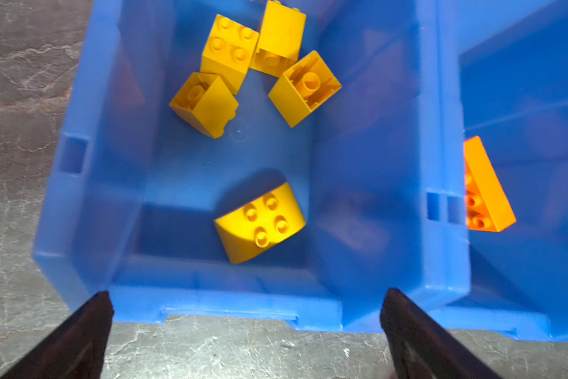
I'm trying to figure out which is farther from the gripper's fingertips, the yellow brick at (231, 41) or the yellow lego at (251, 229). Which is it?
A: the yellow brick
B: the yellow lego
A
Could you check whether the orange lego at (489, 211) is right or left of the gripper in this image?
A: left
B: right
B
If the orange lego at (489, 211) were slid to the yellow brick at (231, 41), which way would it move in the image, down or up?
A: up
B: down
A
